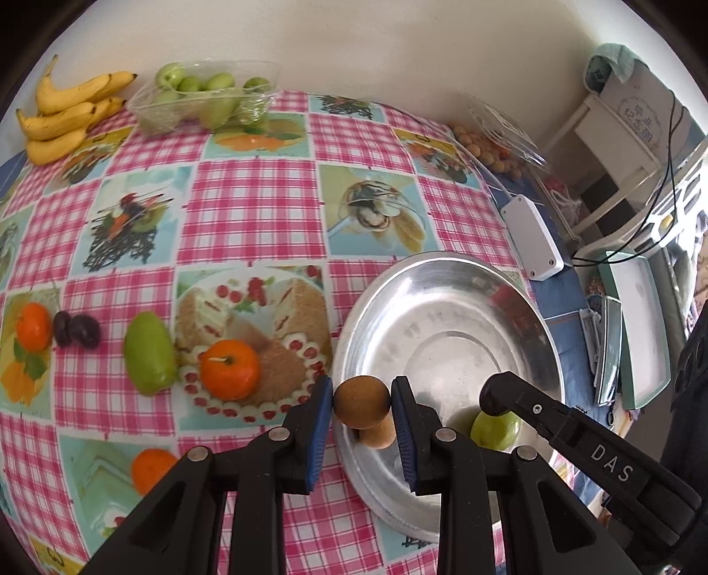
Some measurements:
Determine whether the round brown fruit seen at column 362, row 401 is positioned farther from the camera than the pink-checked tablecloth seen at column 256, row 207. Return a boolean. False
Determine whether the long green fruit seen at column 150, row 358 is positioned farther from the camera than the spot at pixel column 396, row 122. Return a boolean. False
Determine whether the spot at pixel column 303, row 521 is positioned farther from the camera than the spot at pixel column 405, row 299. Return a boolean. False
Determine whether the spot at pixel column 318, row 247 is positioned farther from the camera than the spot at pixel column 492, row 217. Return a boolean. False
